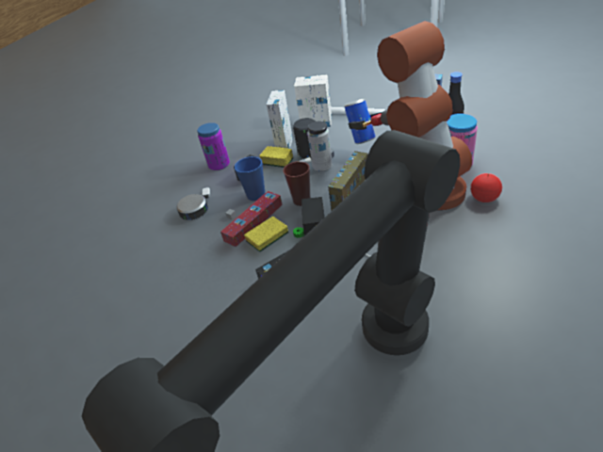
How far away does the box at pixel [312, 213] sit from the point where this was shot?
=> 1.17 m
Distance of point [104, 437] from camera < 0.29 m? True or false?
=> false
Looking at this photo, would you say point [470, 106] is nearer to the camera than the cup at pixel [251, 178]? True or false?
=> false
What distance separates the box at pixel [312, 213] from the sponge at pixel [276, 156]?
=> 0.33 m
